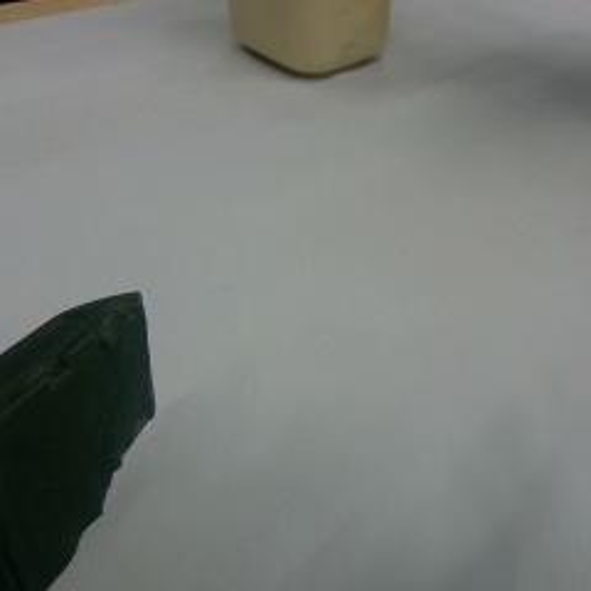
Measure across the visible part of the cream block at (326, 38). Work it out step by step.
Actual span: about 9.4 cm
Endpoints: (237, 38), (385, 38)
Span in the image = 385 - 237 = 148 px
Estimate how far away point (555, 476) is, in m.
0.16
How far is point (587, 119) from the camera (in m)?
0.33
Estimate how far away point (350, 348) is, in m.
0.18
